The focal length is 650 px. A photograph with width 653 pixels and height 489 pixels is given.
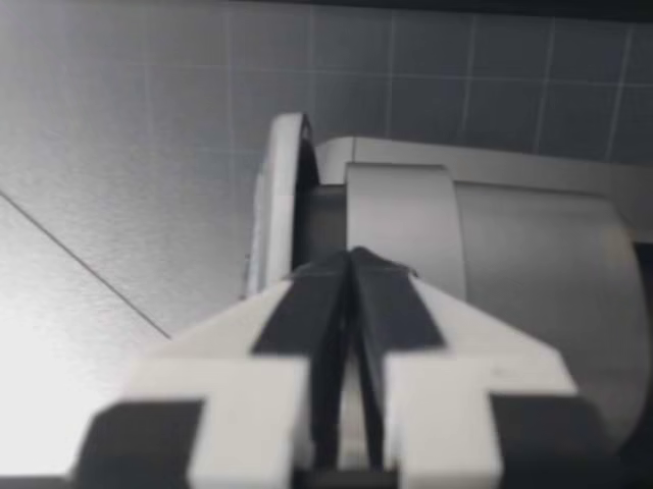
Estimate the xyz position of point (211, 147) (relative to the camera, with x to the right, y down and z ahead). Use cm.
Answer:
(-8.4, -5.8, 40.5)

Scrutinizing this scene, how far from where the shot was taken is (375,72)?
1.272ft

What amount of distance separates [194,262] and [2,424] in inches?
8.10

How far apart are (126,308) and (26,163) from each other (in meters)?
0.115

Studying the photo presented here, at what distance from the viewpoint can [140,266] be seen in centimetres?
43.6

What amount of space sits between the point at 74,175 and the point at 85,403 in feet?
0.583

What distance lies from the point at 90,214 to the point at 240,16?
0.525ft

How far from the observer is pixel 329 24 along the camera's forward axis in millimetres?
377

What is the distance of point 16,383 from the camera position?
1.551ft

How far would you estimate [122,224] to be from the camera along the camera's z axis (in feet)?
1.391

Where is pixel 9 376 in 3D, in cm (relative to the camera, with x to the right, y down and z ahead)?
(-24.4, 9.8, 47.0)

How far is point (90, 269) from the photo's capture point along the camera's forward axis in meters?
0.439

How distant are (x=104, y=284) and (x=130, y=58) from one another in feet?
0.503

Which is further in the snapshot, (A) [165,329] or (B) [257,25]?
(A) [165,329]

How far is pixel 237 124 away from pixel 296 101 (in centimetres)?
3.9

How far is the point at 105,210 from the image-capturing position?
420 mm

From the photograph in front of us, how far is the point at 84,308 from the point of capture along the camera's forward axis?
0.448 meters

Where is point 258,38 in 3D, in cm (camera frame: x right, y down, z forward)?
(-5.1, -11.9, 38.0)

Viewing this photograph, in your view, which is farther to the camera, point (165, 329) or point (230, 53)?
point (165, 329)

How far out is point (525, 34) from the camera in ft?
1.248
